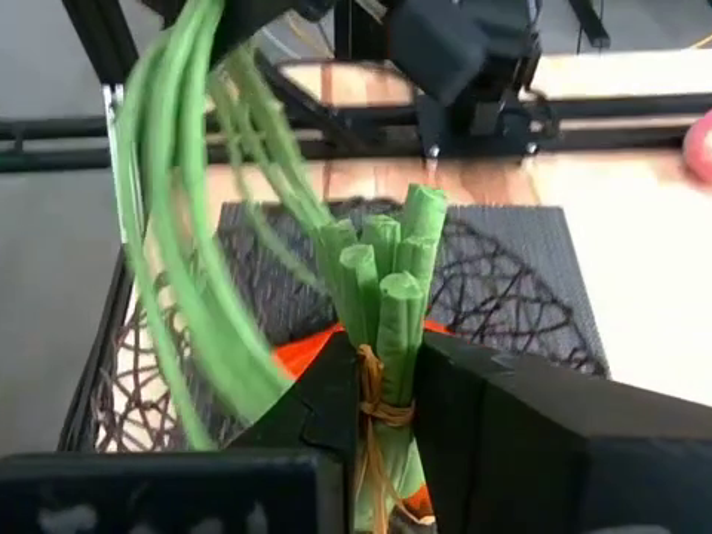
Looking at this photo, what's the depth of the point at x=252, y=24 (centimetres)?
It's about 17.0 centimetres away.

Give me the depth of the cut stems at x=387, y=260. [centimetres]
Its depth is about 10.7 centimetres.

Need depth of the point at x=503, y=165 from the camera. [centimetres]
54.8 centimetres or so.

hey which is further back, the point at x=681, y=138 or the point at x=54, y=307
Farther: the point at x=54, y=307

